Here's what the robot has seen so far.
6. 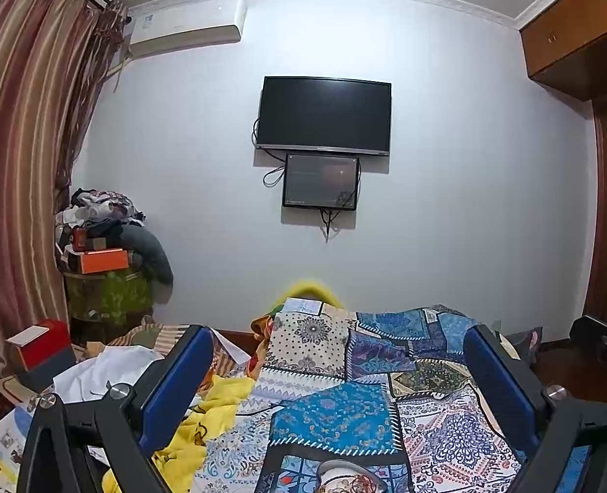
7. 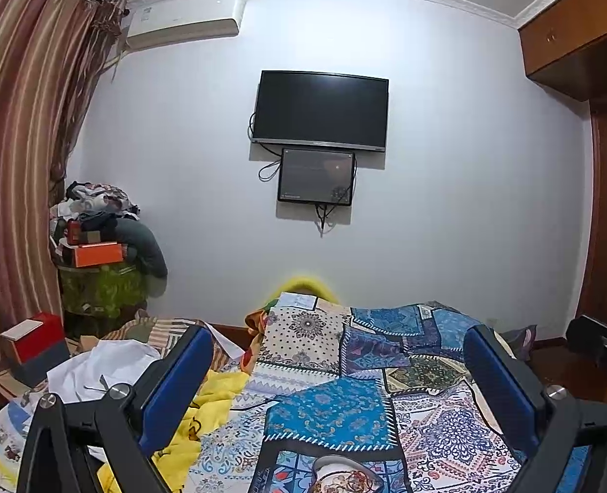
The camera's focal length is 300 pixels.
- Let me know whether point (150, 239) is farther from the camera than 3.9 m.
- No
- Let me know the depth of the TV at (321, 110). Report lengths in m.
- 1.52 m
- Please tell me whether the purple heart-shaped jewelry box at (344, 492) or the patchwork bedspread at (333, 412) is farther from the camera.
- The patchwork bedspread
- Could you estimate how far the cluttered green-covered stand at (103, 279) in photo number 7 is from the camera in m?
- 1.30 m
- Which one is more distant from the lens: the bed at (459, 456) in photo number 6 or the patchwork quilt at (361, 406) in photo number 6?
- The patchwork quilt
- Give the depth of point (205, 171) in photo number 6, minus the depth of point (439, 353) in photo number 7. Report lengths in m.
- 0.95 m
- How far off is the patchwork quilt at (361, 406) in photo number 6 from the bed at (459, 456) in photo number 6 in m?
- 0.23 m
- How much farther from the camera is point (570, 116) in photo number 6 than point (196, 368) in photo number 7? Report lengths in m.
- 1.33 m
